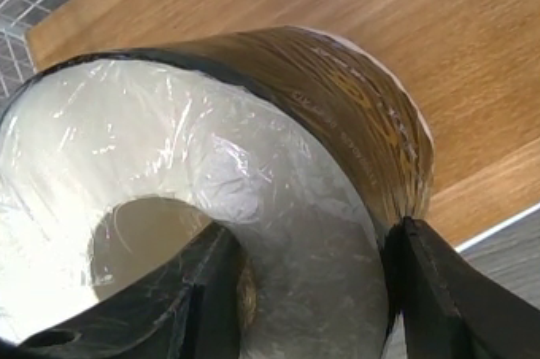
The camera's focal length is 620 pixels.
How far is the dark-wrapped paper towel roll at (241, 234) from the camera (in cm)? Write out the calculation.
True size ≈ 9.3 cm
Edges: (11, 95), (388, 322)
Size in pixels = √((388 − 11)² + (322 − 95)²) = 440 px
Distance = focal length × true size ÷ size in pixels = 620 × 9.3 ÷ 440 = 13.1 cm
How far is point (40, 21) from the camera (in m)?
0.312
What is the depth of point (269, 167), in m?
0.123
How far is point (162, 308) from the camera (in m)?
0.088
